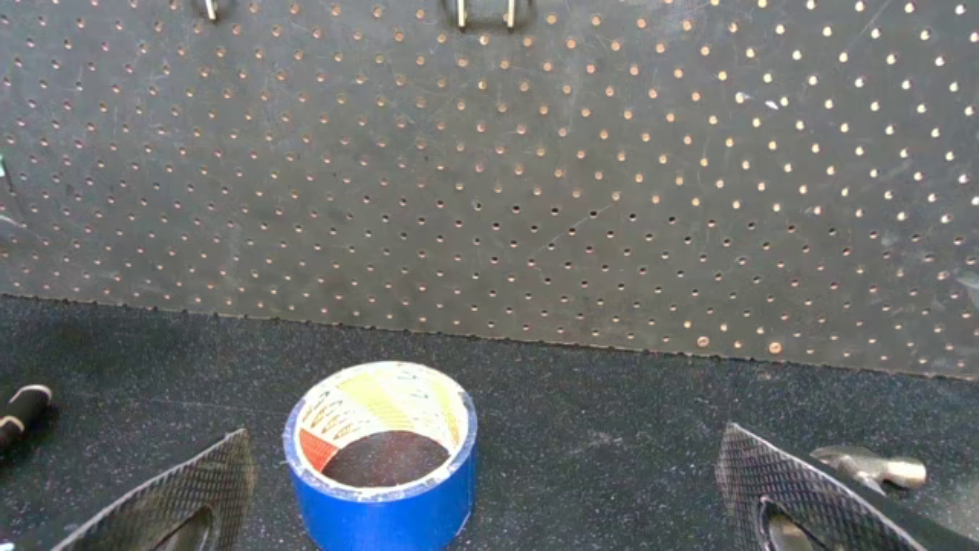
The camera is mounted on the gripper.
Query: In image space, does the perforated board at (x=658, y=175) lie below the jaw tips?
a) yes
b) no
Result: b
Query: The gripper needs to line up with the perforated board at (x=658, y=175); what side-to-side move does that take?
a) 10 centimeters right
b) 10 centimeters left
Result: a
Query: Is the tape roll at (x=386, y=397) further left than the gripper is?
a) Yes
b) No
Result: a
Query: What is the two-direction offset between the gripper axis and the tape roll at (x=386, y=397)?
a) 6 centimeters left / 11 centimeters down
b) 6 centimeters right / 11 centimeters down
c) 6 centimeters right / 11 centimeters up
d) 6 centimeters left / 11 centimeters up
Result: a
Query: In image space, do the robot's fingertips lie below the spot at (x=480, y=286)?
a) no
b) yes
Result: b
